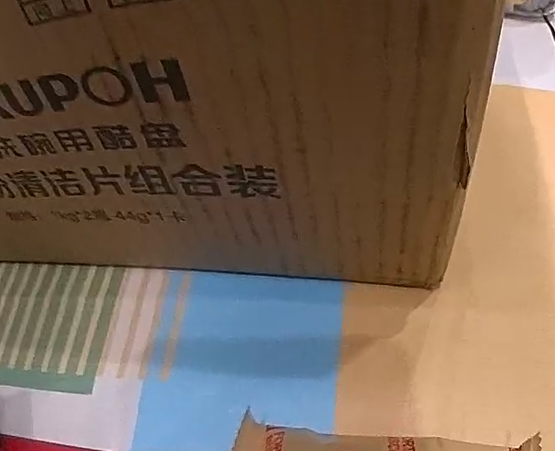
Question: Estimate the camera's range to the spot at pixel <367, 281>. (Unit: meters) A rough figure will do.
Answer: 0.17 meters

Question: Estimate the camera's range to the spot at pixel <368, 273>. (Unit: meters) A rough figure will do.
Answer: 0.16 meters

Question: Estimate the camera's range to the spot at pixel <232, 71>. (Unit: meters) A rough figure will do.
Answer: 0.10 meters

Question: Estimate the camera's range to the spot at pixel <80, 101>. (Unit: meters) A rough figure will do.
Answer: 0.12 meters

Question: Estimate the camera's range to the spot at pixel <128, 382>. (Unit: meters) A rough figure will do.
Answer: 0.16 meters

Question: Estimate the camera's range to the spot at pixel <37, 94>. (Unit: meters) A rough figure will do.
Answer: 0.12 meters

